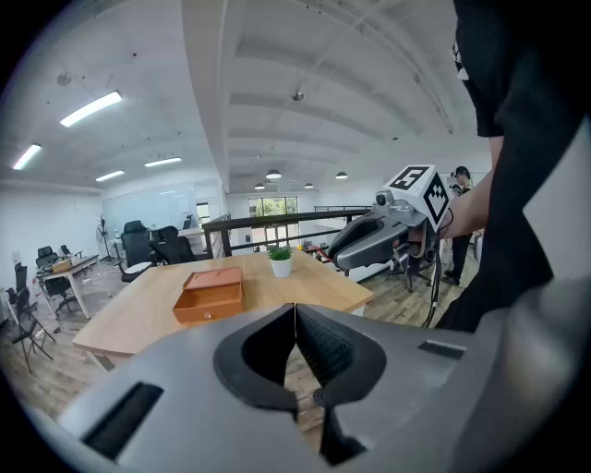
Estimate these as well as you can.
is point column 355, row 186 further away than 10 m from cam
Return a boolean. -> False
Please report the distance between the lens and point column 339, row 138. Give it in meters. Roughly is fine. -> 4.3
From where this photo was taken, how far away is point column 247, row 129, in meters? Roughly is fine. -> 3.4
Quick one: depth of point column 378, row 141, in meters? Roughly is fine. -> 4.4
